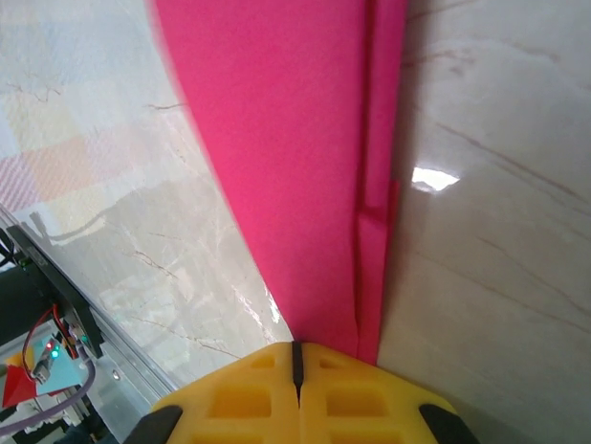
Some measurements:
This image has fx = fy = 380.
Operator: Estimate depth: the paper plane at [280, 164].
A. 24 centimetres B. 44 centimetres C. 13 centimetres D. 7 centimetres
Robot: D
Operator: Verify: the spot at [413, 135] has smaller depth from the camera than the spot at [134, 10].
A. No B. Yes
Robot: B
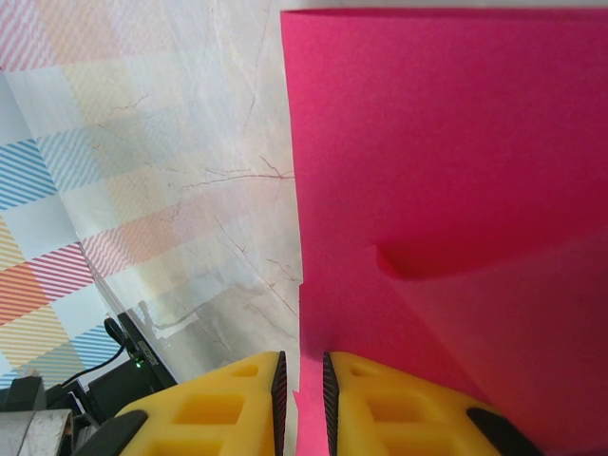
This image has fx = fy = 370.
Operator: Estimate depth: the checked wall at [47, 190].
A. 56 centimetres B. 114 centimetres
Robot: A
Operator: Verify: the spot at [181, 218] has smaller depth from the camera than the spot at [546, 440].
A. Yes B. No
Robot: B
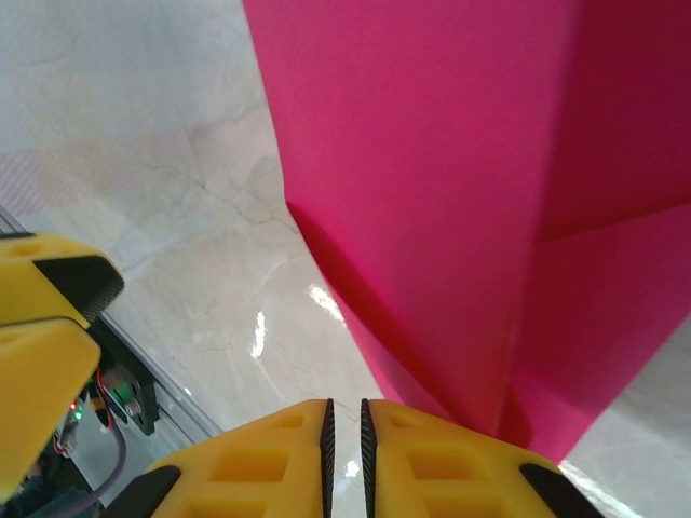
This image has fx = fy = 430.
Operator: Estimate depth: the paper at [432, 183].
A. 9 centimetres B. 5 centimetres
Robot: A
Operator: Verify: the spot at [389, 271] has smaller depth from the camera than the spot at [565, 114].
A. No B. Yes
Robot: A
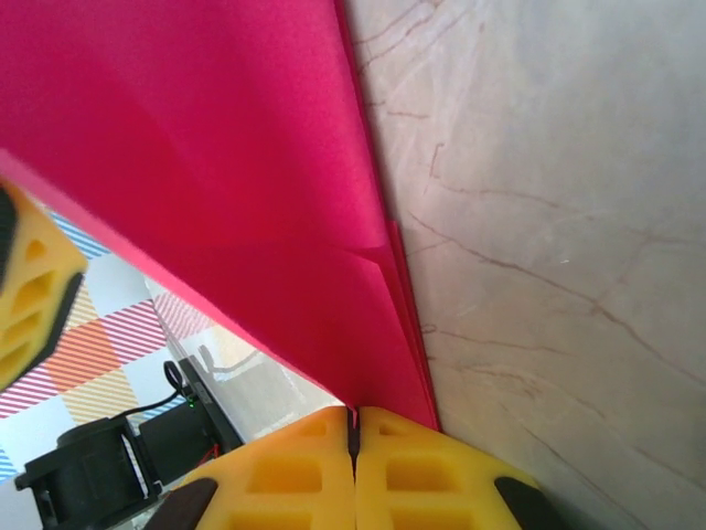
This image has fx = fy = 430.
Operator: Estimate depth: the folded pink paper at [221, 166].
A. 7 centimetres B. 4 centimetres
Robot: A
Operator: Verify: the spot at [66, 441] has smaller depth from the camera than the spot at [264, 221].
A. No B. Yes
Robot: A
